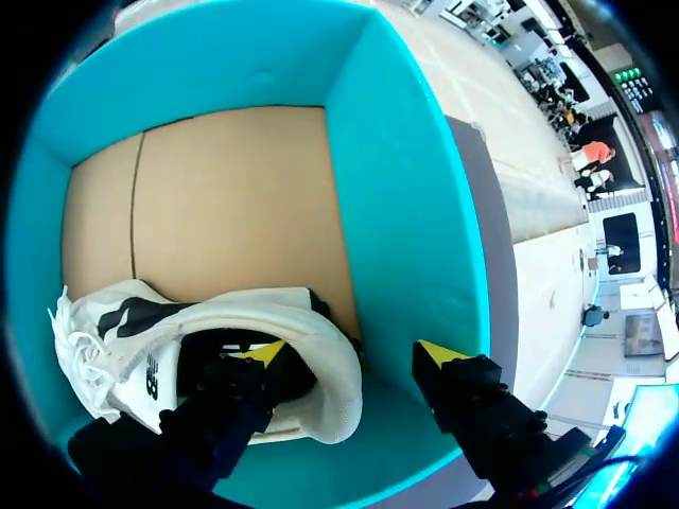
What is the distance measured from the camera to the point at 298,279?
188 millimetres

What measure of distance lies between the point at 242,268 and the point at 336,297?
0.087 metres

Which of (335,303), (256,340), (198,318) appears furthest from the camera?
(335,303)

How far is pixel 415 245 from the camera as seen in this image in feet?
0.380

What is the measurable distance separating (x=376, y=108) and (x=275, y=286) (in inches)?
6.19

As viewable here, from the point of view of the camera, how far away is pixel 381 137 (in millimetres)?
124

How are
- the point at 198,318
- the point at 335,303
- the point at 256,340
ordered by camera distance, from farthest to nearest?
1. the point at 335,303
2. the point at 256,340
3. the point at 198,318

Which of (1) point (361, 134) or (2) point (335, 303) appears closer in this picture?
(1) point (361, 134)

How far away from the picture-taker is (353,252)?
0.630 feet

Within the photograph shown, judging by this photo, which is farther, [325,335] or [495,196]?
[495,196]

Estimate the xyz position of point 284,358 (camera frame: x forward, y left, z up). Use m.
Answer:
(0.094, 0.032, -0.046)

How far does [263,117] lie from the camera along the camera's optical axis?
17.9 cm

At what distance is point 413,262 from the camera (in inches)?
4.73

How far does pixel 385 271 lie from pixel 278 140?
16.0cm

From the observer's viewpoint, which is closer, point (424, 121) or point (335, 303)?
point (424, 121)

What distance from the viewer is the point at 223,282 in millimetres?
163

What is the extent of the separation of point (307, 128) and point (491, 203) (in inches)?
11.90

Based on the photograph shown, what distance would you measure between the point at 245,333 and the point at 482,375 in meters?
0.133

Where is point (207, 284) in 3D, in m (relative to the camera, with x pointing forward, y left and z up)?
(0.158, 0.123, -0.020)

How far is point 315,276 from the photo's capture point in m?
0.194

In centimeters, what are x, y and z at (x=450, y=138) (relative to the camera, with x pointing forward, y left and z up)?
(8.4, -4.4, 5.6)

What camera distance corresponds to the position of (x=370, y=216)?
0.156m

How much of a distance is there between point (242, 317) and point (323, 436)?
0.064m
